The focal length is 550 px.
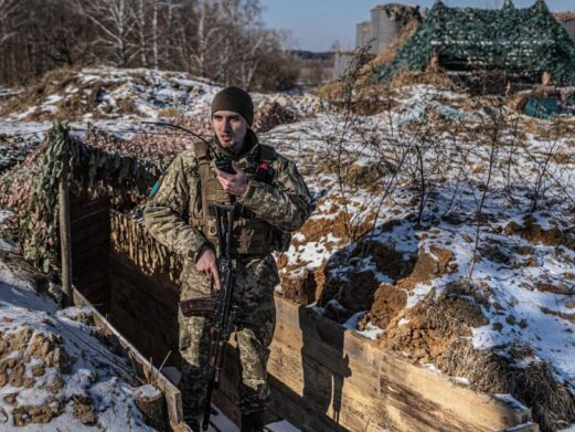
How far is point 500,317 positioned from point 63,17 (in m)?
33.9

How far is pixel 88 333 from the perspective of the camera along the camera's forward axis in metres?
3.59

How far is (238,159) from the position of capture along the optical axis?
3.43m

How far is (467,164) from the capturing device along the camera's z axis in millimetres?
6769

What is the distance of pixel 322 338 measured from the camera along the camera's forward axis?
4.11m

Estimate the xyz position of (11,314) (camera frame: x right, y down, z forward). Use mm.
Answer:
(-1810, 645, 3371)

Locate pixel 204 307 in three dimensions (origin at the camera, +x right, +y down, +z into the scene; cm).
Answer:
(-53, 58, 343)

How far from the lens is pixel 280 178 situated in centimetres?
349

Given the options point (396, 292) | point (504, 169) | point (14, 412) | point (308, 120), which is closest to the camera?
point (14, 412)

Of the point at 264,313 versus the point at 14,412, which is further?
the point at 264,313

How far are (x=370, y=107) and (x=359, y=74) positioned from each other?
597 centimetres

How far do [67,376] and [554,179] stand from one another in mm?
5456

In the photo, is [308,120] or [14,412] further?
[308,120]

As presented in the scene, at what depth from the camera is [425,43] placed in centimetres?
1478

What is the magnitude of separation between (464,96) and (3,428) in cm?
1189

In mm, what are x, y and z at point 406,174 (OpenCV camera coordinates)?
(1240, -447, 6087)

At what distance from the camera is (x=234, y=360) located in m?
4.92

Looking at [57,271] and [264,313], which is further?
[57,271]

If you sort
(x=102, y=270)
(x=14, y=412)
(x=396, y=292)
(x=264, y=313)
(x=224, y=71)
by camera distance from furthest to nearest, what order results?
(x=224, y=71) > (x=102, y=270) > (x=396, y=292) > (x=264, y=313) > (x=14, y=412)

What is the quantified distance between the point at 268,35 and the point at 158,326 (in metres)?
32.7

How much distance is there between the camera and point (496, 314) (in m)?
3.98

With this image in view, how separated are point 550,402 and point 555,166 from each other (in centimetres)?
566

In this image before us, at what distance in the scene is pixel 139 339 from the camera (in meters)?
6.01
